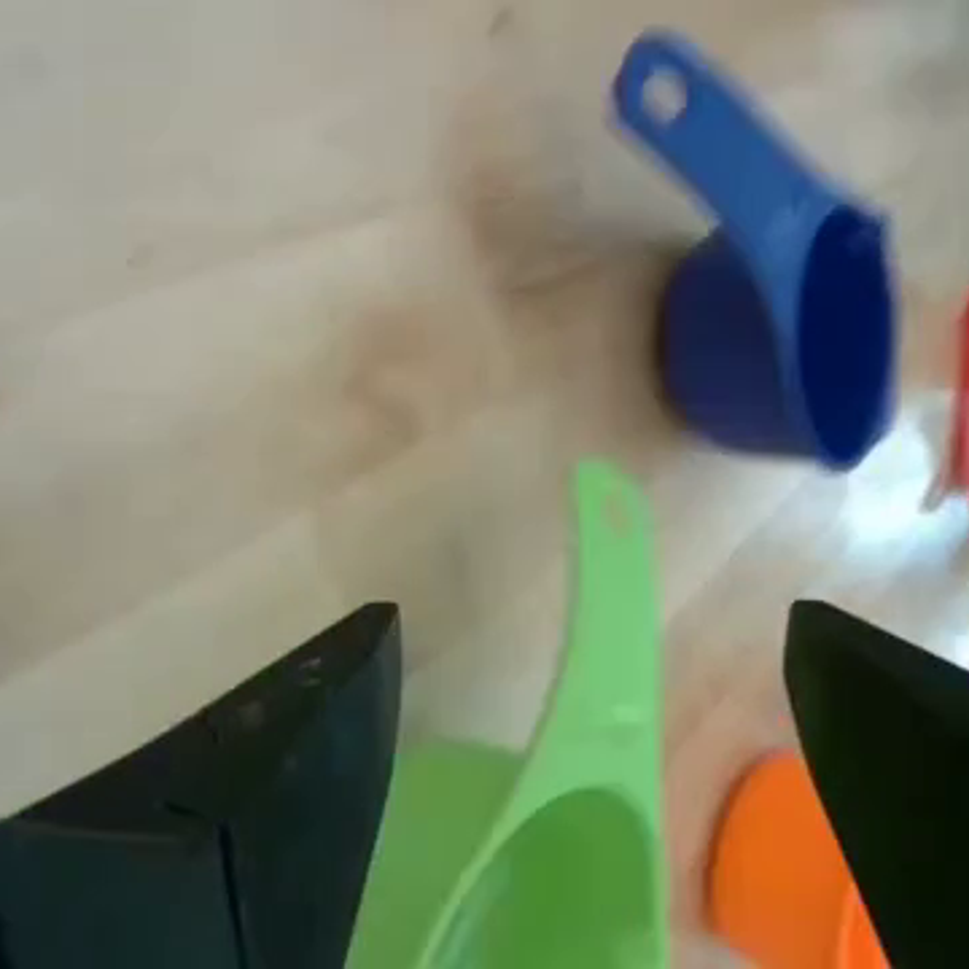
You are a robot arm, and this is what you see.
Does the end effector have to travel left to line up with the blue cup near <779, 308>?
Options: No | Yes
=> No
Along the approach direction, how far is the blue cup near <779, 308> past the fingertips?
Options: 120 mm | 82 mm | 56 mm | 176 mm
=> 120 mm
